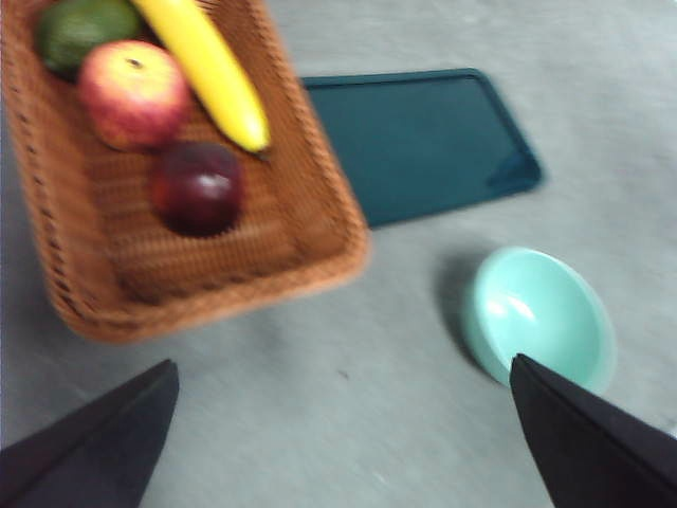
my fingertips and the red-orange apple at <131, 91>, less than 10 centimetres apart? No.
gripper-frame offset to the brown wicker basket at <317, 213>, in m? Go 0.02 metres to the left, 0.03 metres down and 0.24 metres forward.
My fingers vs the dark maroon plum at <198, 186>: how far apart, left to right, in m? Best guess: 0.10 metres to the left.
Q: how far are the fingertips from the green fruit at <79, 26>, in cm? Looks like 34 centimetres.
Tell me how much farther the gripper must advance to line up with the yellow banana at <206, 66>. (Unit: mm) 285 millimetres.
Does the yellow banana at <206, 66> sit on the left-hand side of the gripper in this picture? Yes.
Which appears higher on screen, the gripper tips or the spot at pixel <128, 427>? In the image, the gripper tips appear higher than the spot at pixel <128, 427>.
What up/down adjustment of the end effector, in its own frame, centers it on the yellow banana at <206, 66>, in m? The TCP, moving up or down in gripper coordinates to center on the yellow banana at <206, 66>, needs to go 0.08 metres up.
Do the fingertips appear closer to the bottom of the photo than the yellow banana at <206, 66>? Yes.
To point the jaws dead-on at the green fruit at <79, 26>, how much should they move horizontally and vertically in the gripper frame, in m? In the end effector's frame, pointing the fingers straight at the green fruit at <79, 26> calls for a shift of 0.18 metres to the left and 0.10 metres up.
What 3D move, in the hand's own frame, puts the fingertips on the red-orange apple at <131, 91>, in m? Using the gripper's own axes, the move from the fingertips to the red-orange apple at <131, 91> is 0.14 metres to the left, 0.06 metres up and 0.22 metres forward.
